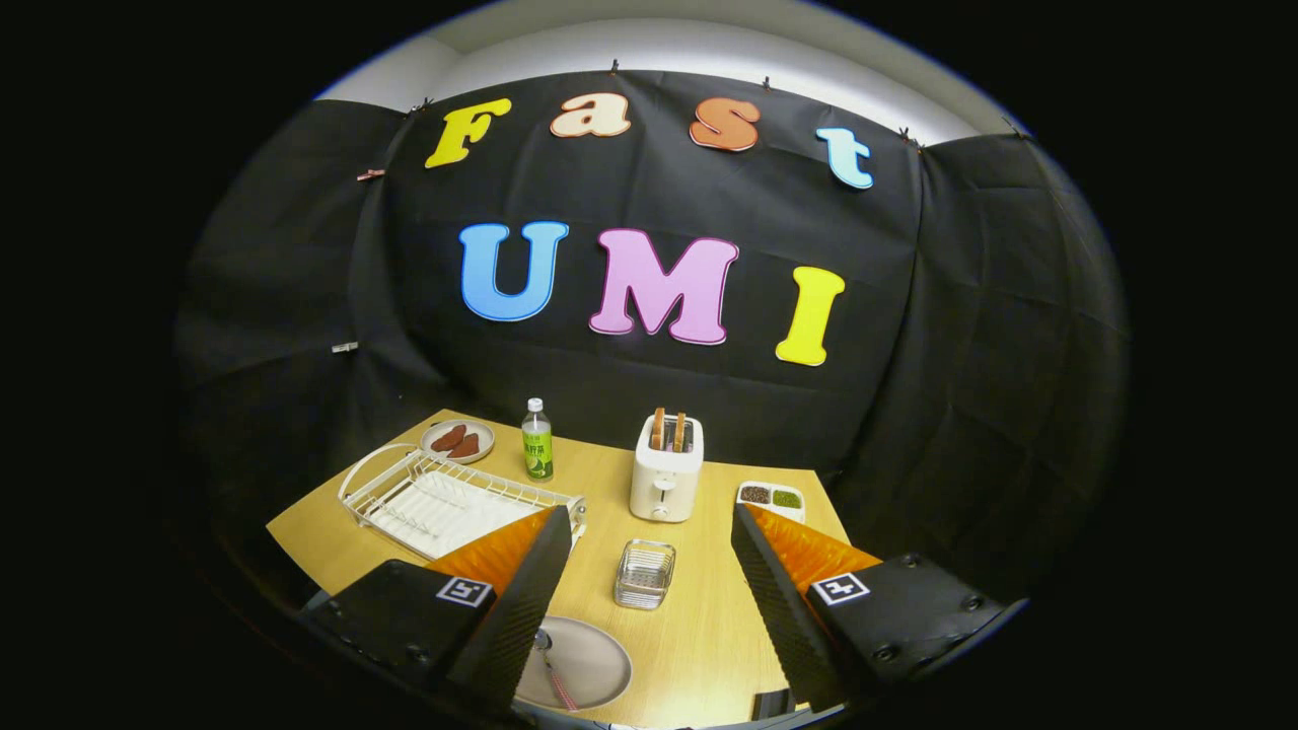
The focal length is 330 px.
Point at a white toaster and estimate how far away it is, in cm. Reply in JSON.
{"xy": [667, 469], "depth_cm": 52.1}
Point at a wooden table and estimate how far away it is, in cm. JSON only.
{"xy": [701, 617], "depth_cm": 34.6}
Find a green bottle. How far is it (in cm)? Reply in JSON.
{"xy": [537, 439], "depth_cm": 60.1}
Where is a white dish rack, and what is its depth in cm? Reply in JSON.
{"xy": [446, 500], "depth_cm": 50.9}
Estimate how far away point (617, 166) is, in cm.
68.1
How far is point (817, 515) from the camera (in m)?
0.582
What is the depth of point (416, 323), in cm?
81.7
